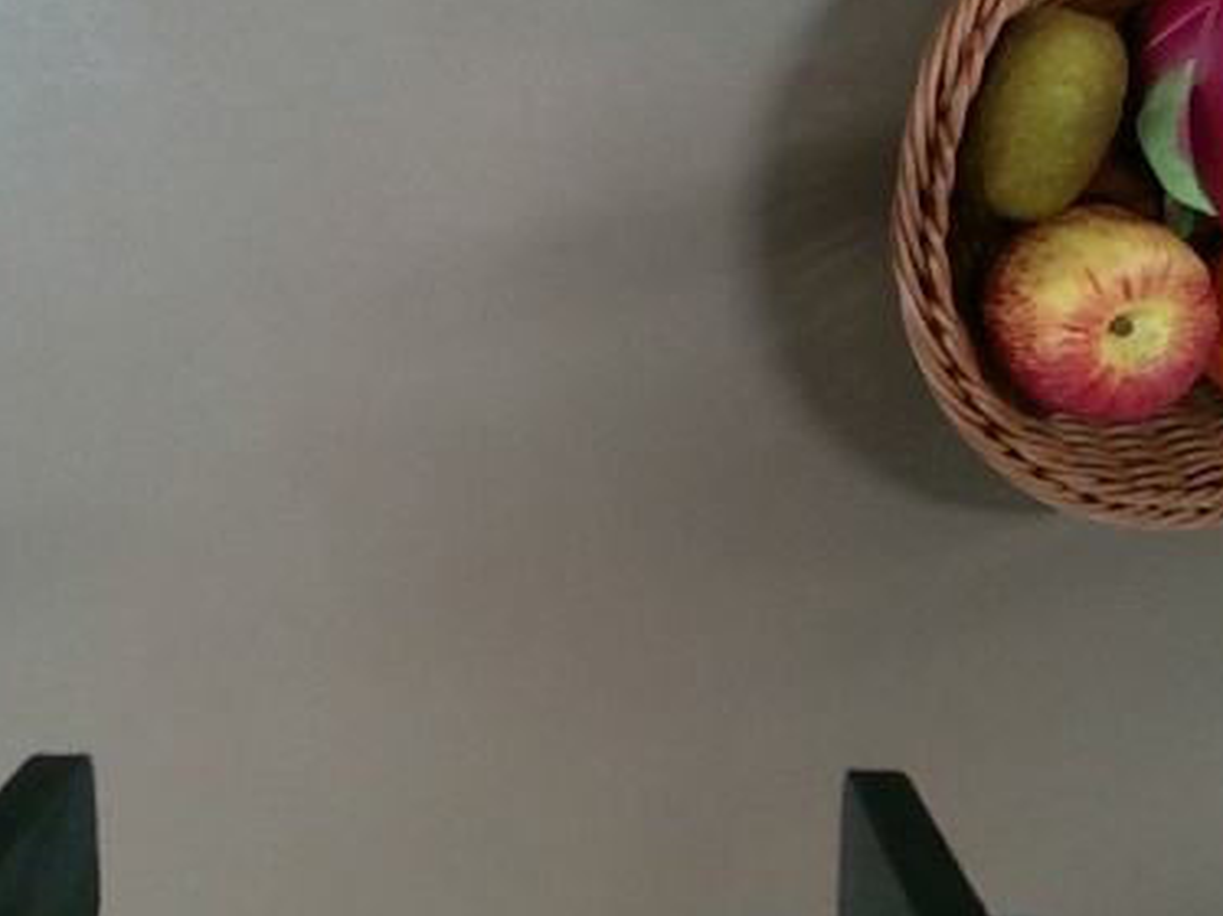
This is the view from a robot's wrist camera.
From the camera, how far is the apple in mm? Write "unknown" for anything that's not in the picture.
Estimated at 400 mm.
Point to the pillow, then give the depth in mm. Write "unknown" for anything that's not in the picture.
unknown
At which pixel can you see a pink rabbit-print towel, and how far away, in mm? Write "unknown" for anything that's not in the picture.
unknown
